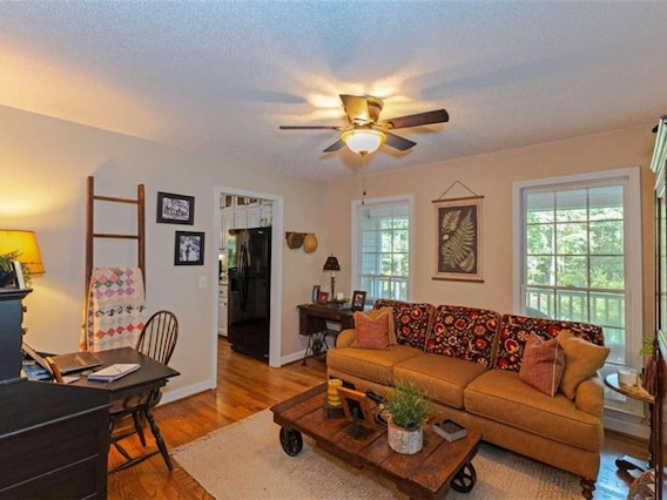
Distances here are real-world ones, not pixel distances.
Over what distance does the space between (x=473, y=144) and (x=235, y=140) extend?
230 centimetres

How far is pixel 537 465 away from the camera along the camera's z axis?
2.35 m

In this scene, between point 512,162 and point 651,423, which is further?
point 512,162

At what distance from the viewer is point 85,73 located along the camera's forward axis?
2104 millimetres

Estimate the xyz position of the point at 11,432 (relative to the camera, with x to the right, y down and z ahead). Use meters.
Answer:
(-1.03, 0.59, 1.13)

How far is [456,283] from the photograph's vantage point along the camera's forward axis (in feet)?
12.5

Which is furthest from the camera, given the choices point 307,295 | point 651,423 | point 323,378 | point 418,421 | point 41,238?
point 307,295

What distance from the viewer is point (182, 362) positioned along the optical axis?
357 centimetres

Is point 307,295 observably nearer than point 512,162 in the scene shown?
No

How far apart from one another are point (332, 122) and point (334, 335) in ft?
9.87

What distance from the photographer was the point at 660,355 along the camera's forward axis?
4.97 feet

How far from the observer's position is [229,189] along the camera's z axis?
3920 mm

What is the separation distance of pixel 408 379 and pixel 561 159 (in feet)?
8.09

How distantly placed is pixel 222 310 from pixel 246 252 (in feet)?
5.03

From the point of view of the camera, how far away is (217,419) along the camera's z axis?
10.1ft

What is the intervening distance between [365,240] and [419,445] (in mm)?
3078

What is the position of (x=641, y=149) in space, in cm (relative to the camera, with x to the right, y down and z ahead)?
(253, -82, 272)

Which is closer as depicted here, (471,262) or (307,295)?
(471,262)

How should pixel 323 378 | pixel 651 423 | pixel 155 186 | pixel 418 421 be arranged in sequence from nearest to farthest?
pixel 418 421 < pixel 651 423 < pixel 155 186 < pixel 323 378

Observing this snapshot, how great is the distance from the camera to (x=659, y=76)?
1976 mm

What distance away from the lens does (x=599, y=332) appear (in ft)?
8.60

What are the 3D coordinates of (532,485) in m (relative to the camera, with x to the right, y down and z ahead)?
(1.27, 1.51, 2.15)

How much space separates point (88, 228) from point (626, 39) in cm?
382
